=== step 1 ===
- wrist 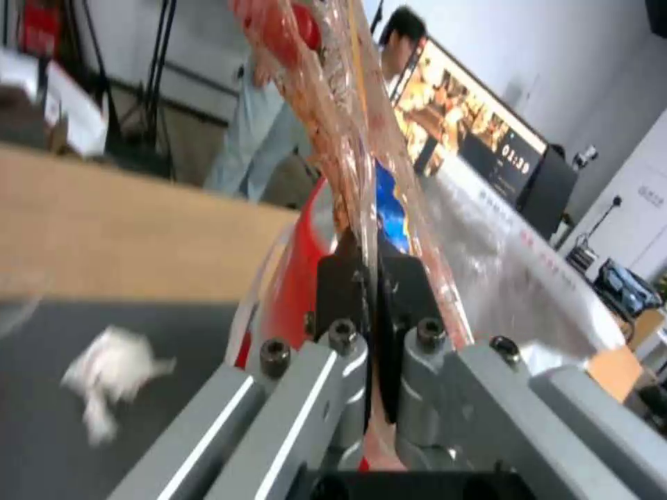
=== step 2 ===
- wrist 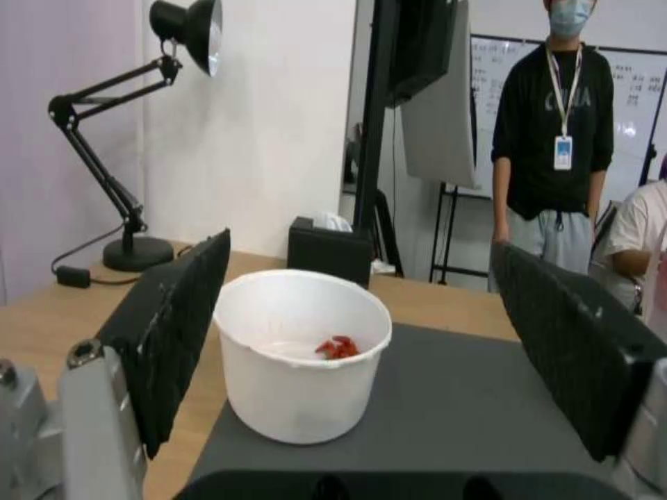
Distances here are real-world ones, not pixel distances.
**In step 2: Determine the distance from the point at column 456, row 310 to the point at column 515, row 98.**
126.4 centimeters

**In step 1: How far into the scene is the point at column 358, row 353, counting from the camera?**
9.6 centimeters

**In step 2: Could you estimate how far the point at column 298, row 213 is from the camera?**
91.9 centimeters

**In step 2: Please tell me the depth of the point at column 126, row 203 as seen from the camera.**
76.1 centimeters

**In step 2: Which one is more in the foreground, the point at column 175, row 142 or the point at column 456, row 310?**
The point at column 456, row 310

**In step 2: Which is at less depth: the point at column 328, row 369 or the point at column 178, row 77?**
The point at column 328, row 369

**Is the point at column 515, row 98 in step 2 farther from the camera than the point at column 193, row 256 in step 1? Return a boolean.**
True

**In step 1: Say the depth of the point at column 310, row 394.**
7.7 centimeters

